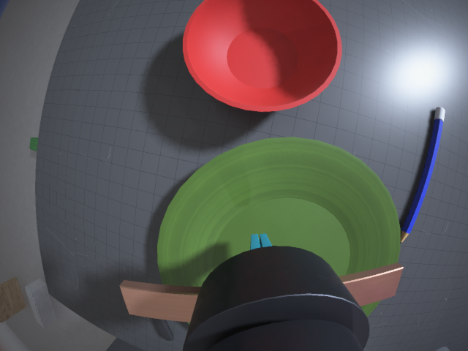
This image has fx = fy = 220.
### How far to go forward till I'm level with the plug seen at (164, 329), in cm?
The plug seen at (164, 329) is 2.6 centimeters ahead.

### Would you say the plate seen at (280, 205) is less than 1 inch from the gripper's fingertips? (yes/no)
no

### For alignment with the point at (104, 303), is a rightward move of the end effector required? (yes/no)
no

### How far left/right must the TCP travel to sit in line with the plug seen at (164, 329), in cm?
9.2 centimeters to the left, more or less.

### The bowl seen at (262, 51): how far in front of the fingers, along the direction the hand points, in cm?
2.5 centimeters ahead.

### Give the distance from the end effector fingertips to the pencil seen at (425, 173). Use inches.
6.2 inches.

